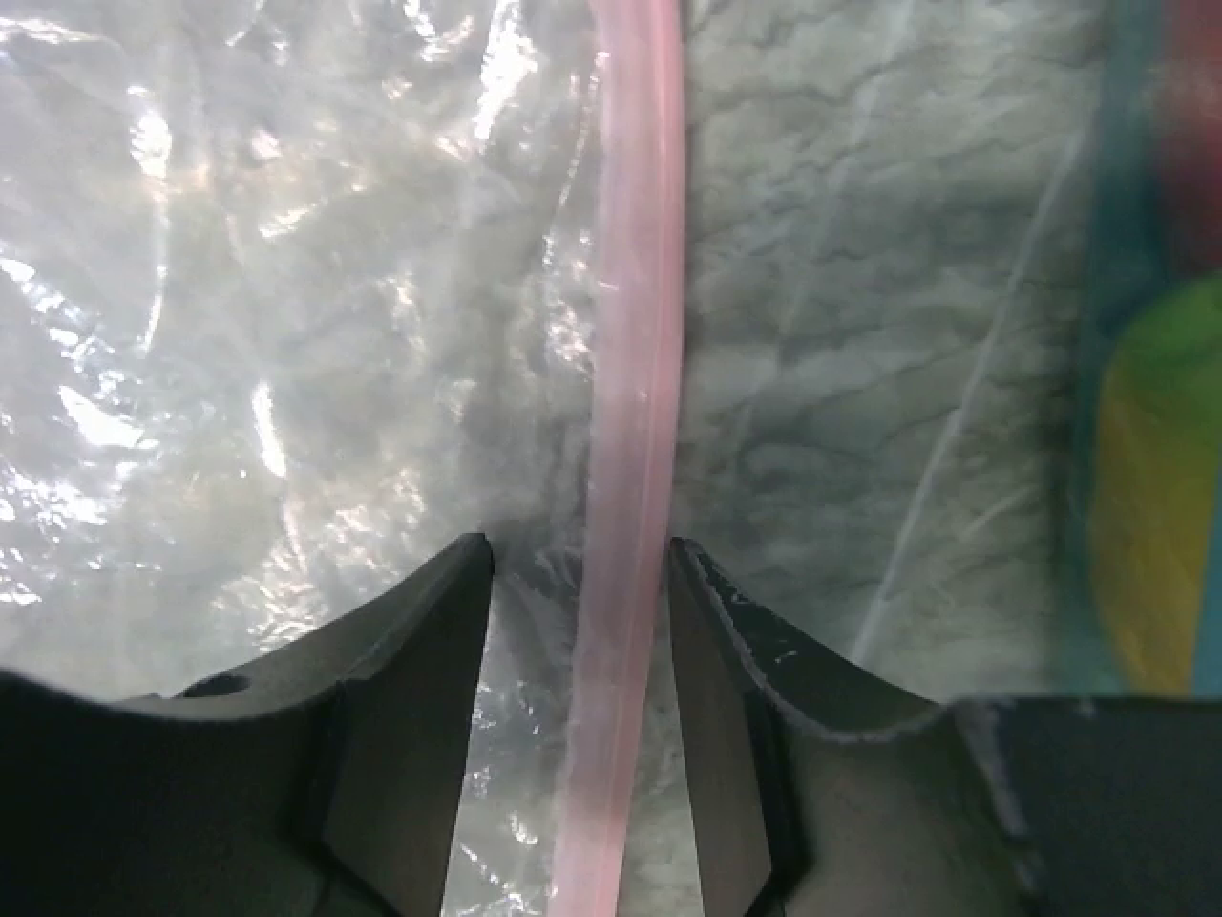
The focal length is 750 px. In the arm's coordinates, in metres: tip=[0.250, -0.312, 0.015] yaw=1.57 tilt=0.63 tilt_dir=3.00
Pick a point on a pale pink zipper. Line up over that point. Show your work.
Pale pink zipper: at (638, 335)
Going straight down, the gripper lands at: (577, 543)
Offset right in the image ≈ 0.011 m
Offset up in the image ≈ 0.042 m
Image right, in the arm's axes = (cos(yaw), sin(yaw)) = (cos(1.57), sin(1.57)) = (0.001, 1.000)
Image up, in the arm's axes = (-sin(yaw), cos(yaw)) = (-1.000, 0.001)
Move = offset right × image right + offset up × image up = 0.011 × (0.001, 1.000) + 0.042 × (-1.000, 0.001) = (-0.042, 0.011) m
Goal = tip + move = (0.250, -0.312) + (-0.042, 0.011) = (0.208, -0.301) m
Distance to move = √((-0.042)² + 0.011²) = 0.043 m
Lined up before the move (within 0.02 m)? 0.043 ≥ 0.02, so no
